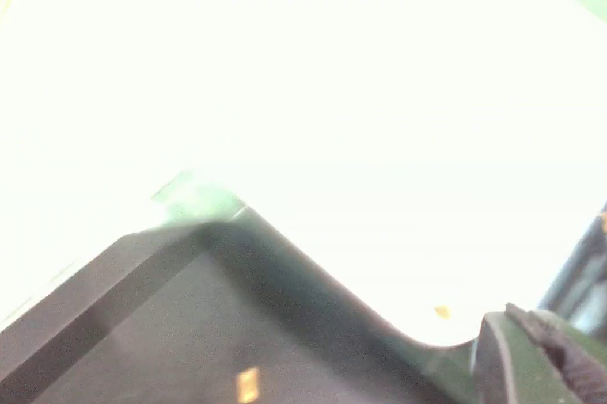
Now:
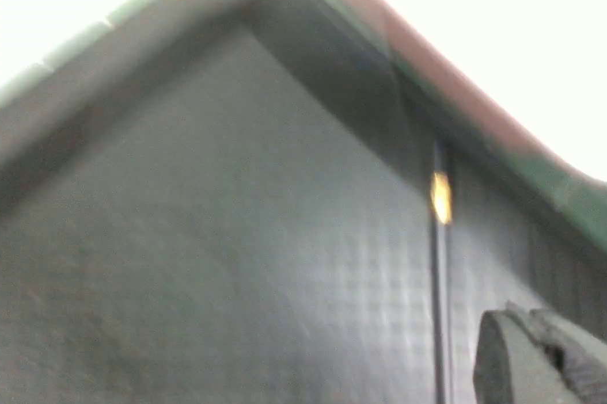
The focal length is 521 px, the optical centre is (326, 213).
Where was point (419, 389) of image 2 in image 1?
out of view
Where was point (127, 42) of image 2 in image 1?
[115, 261]
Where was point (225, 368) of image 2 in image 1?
out of view
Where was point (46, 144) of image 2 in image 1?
[46, 340]
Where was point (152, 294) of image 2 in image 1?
out of view
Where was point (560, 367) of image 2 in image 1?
on the gripper
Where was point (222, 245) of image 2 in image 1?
out of view
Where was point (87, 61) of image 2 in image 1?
[84, 276]
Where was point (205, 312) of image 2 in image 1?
out of view
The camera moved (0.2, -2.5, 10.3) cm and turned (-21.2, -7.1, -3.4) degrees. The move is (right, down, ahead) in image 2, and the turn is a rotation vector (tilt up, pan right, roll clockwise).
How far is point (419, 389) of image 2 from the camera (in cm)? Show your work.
Match in image 1: out of view, so can't triangulate
Estimated depth ≈ 24.4 cm
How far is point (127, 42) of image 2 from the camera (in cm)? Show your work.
Match in image 1: (115, 261)
Lens distortion: small
Without the rotation = (115, 261) rotated by (21.2, 7.1, 3.4) degrees = (184, 55)
Disparity in x = 184 - 127 = 57 px
Pixels from centre = 184 - 326 = -142 px
Depth = (focal length · move right - pixels from centre · move ahead) / disparity = (521 · 0.2 - (-142) · 10.3) / 57 = (104.2 - (-1462.6)) / 57 = 1566.8 / 57 = 27.5 cm
